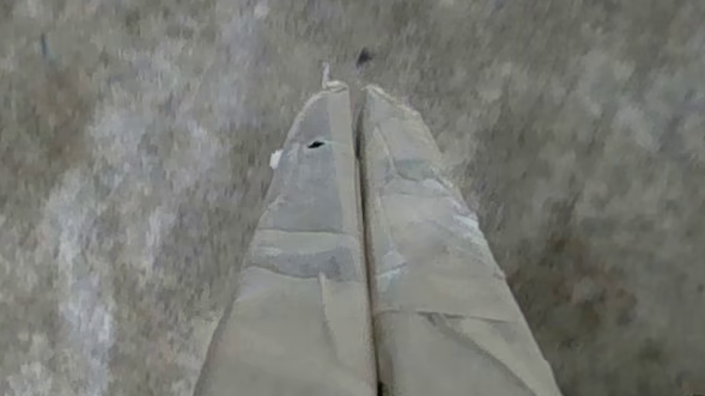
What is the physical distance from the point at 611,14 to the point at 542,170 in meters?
0.140

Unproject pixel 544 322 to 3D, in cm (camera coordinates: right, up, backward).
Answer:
(14.6, -9.5, -62.3)

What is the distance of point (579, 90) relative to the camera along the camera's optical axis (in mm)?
634

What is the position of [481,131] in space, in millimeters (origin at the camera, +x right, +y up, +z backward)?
(100, 53, -623)

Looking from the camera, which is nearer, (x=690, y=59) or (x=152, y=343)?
(x=152, y=343)

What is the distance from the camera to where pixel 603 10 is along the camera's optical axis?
25.16 inches

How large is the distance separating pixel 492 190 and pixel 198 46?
25.7 cm

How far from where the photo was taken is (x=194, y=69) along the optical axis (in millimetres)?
594

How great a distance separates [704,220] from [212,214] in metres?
0.389

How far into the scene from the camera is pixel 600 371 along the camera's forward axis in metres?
0.629

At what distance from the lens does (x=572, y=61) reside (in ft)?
2.080

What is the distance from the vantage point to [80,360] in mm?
574

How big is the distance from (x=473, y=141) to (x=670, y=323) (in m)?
0.209

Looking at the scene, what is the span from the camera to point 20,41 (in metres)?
0.576

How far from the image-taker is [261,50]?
601 millimetres

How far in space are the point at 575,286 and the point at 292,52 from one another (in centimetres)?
28.7

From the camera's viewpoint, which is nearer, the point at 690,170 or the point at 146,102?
the point at 146,102

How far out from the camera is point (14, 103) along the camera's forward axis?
57.4cm

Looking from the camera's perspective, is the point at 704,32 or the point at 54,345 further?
the point at 704,32

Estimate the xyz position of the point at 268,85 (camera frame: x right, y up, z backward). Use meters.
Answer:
(-0.067, 0.088, -0.601)
